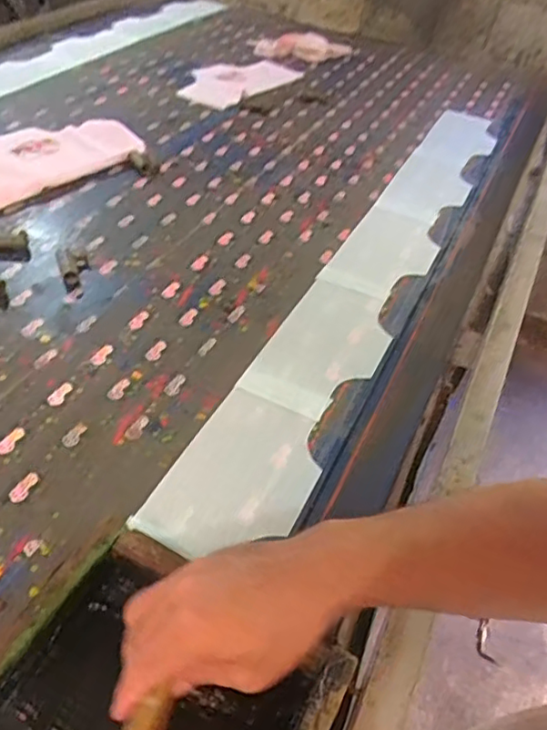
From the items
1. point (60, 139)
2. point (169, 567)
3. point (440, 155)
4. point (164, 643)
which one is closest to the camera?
point (164, 643)

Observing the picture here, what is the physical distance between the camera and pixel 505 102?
5.253ft

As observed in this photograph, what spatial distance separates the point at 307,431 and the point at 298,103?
97.5 cm

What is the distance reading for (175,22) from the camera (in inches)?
70.39

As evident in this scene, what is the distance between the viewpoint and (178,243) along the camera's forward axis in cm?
92.3

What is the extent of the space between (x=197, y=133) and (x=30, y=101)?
1.160 ft

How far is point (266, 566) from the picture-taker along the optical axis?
36.6 cm

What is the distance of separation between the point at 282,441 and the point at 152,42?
4.417 ft

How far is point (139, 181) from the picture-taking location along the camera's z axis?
3.461 feet

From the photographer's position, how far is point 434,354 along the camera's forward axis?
2.638 ft

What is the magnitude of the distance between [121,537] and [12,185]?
2.400 ft

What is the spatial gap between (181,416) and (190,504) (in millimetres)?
123

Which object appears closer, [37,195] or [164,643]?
[164,643]

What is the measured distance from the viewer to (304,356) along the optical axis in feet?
2.421

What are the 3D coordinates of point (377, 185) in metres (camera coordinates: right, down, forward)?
(0.189, -0.322, 1.104)

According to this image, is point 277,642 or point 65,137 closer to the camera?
point 277,642

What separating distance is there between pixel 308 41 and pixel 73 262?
118.1 centimetres

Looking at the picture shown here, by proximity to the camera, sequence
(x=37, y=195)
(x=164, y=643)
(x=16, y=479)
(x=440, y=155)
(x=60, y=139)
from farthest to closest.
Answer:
(x=440, y=155)
(x=60, y=139)
(x=37, y=195)
(x=16, y=479)
(x=164, y=643)

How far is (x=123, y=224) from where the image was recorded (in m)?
0.950

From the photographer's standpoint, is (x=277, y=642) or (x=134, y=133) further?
(x=134, y=133)

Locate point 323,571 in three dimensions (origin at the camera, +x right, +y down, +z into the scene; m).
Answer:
(0.031, 0.127, 0.358)

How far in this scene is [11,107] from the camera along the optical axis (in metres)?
1.255

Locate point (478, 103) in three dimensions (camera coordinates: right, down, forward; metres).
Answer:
(0.521, -0.660, 1.556)
